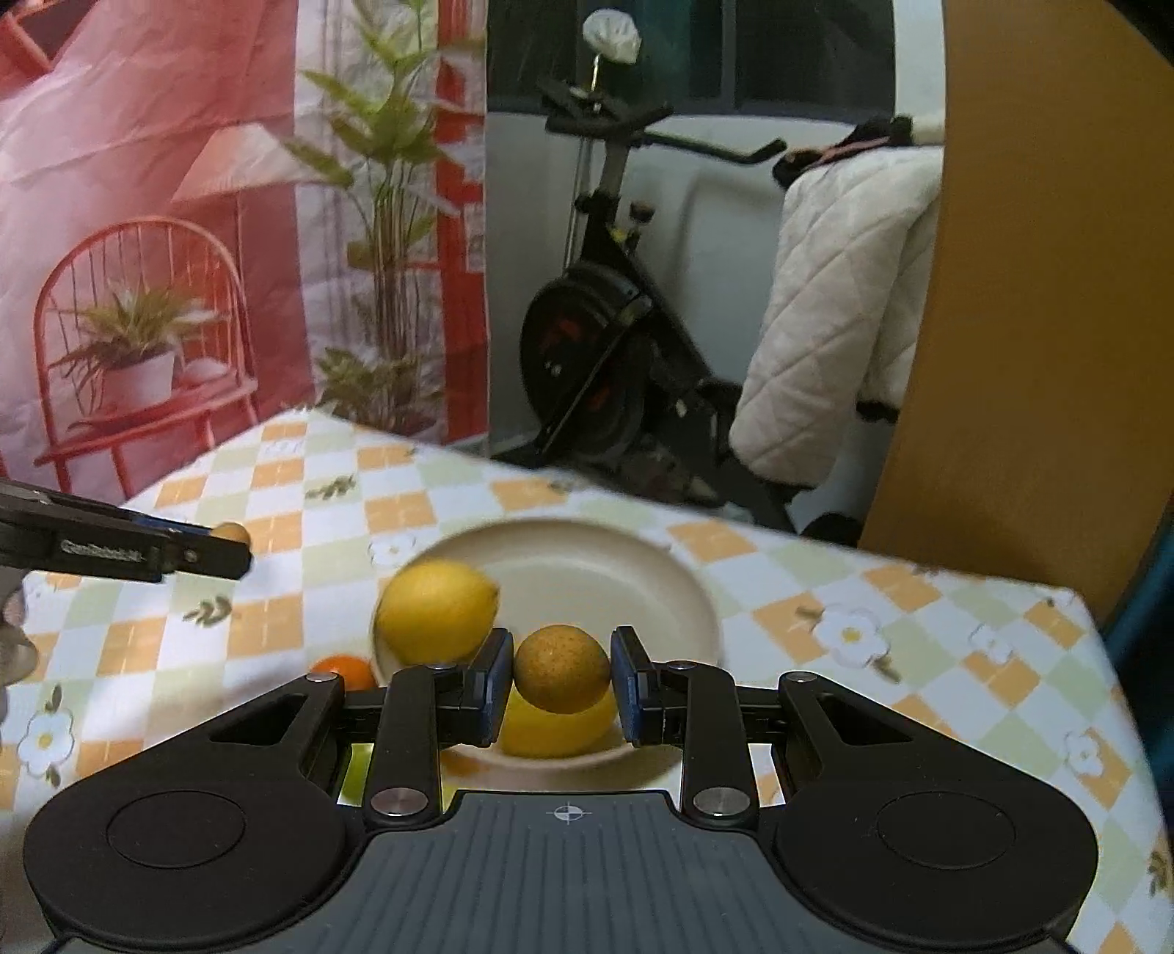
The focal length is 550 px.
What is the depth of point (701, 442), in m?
1.099
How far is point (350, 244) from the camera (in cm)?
86.6
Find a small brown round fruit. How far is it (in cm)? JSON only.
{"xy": [560, 667], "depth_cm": 12.9}
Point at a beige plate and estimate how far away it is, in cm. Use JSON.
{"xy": [593, 577], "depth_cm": 36.0}
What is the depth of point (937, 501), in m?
0.466
